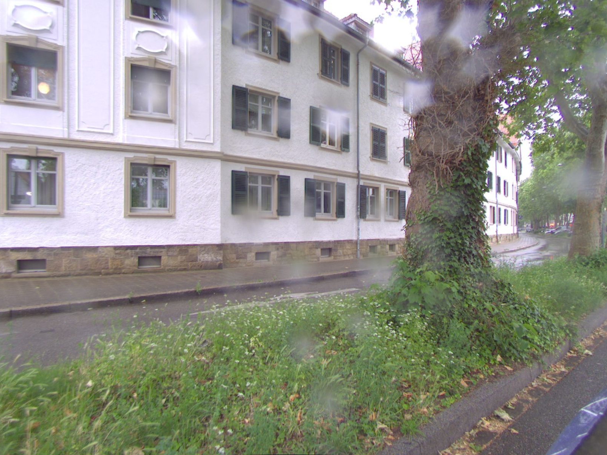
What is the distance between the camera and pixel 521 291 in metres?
6.57

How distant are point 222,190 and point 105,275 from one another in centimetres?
452

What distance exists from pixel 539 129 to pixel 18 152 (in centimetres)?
2129

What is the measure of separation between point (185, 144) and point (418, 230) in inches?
370

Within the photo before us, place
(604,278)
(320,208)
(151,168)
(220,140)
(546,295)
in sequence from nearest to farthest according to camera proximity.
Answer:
(546,295), (604,278), (151,168), (220,140), (320,208)

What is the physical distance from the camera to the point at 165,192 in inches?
490

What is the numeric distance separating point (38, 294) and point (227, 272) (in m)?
5.22

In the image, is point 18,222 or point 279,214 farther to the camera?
point 279,214

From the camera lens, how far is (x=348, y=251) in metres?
17.3

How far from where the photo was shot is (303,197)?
1534 cm

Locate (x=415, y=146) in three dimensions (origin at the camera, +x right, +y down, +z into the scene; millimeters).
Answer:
(1508, -1047, 5132)

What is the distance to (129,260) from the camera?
450 inches

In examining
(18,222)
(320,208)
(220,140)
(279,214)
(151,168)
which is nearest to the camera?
(18,222)

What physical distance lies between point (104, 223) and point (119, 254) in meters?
1.01

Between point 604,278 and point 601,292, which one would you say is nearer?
point 601,292

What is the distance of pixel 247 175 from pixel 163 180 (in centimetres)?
289

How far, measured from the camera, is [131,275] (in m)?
11.0

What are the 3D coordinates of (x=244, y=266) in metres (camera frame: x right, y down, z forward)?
(-2.13, 1.33, 13.45)

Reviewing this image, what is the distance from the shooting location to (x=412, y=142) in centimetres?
521

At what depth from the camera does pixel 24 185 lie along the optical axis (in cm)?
1076

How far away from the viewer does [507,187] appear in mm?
39689

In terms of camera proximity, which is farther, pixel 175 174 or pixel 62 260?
pixel 175 174

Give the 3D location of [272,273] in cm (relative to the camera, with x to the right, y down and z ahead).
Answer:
(-100, 139, 1193)
